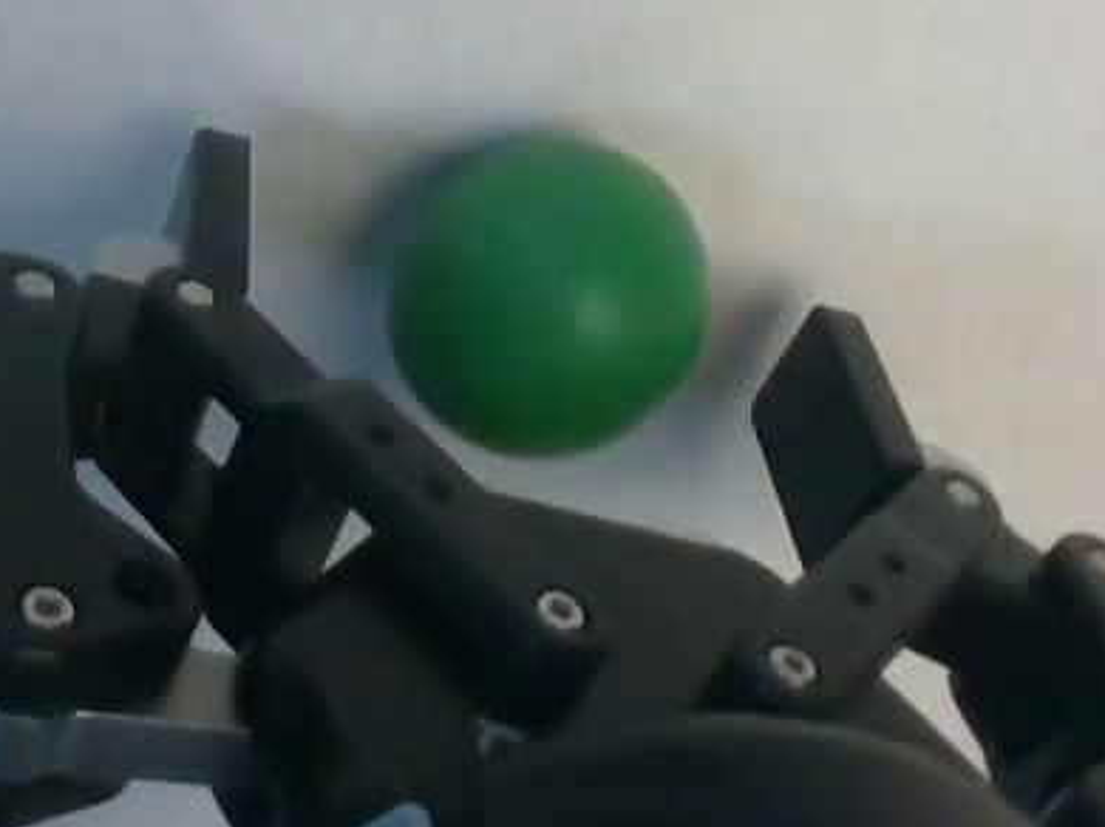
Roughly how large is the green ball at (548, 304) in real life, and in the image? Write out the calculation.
True span ≈ 4.2 cm
Endpoints: (548, 137), (548, 451)
Apparent span = 451 − 137 = 314 px
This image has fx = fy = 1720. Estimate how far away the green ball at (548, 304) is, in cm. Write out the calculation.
Distance from the camera = focal length × true span ÷ apparent span = 1720 × 4.2 ÷ 314 = 23.0 cm
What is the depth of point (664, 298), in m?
0.221
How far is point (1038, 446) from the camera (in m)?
0.281
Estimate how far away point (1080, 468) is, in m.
0.284
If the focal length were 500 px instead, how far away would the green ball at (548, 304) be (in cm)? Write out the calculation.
Distance from the camera = focal length × true span ÷ apparent span = 500 × 4.2 ÷ 314 = 6.7 cm
